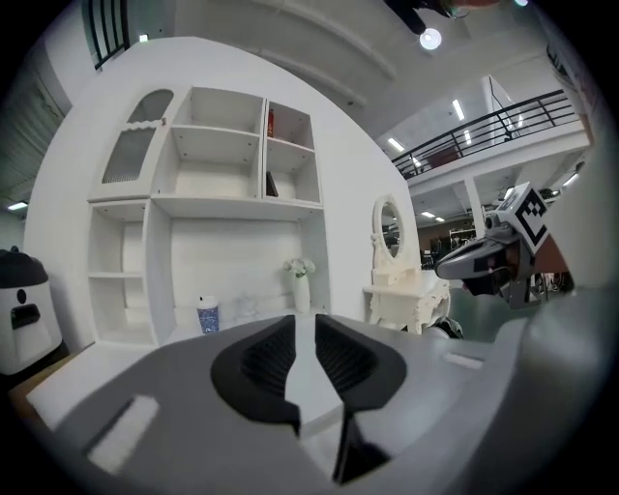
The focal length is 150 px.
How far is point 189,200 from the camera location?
421 millimetres

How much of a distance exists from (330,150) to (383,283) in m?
1.186

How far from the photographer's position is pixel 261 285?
2.405 ft

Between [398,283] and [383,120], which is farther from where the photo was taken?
[383,120]

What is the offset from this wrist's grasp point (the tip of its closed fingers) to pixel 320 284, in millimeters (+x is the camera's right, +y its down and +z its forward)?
(72, 149, 593)

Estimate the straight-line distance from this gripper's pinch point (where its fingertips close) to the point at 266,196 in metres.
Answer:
0.516

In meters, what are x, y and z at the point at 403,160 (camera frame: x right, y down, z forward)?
(3.044, -2.576, 3.590)

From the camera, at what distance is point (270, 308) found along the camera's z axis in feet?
2.355

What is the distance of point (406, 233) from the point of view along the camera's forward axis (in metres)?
1.559

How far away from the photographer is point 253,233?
747 mm

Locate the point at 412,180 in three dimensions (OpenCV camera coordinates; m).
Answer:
(2.832, -1.671, 3.128)

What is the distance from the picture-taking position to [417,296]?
2.401 feet

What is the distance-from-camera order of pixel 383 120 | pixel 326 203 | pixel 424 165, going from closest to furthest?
pixel 326 203 → pixel 424 165 → pixel 383 120

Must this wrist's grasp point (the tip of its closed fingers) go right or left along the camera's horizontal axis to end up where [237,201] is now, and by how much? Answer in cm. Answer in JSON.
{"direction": "left", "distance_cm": 25.2}

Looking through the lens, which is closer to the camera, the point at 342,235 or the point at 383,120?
the point at 342,235

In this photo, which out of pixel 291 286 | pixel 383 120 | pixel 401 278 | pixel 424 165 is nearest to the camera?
pixel 291 286

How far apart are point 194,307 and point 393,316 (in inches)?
47.18

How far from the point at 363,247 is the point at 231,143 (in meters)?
1.125

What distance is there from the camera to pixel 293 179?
89.0cm

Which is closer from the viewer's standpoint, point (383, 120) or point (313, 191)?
point (313, 191)

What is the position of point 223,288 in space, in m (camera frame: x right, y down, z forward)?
(-0.390, 0.218, 0.641)

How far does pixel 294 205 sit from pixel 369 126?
5497mm

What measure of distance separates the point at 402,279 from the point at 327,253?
960 mm

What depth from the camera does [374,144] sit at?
157.9cm

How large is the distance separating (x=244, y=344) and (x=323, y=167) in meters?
1.166

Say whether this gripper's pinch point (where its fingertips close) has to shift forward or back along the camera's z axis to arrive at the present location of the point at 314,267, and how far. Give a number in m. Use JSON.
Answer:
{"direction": "forward", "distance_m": 0.563}

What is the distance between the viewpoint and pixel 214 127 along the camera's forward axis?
2.139ft
